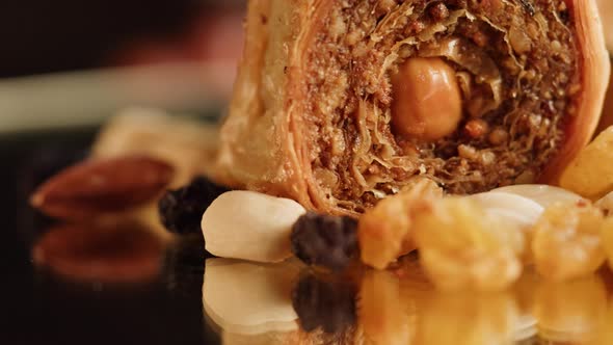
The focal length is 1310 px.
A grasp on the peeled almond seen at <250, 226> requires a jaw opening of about 0.9 cm.
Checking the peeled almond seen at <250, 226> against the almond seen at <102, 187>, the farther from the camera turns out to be the almond.
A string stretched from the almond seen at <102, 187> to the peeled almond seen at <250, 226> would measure 4.3 cm.
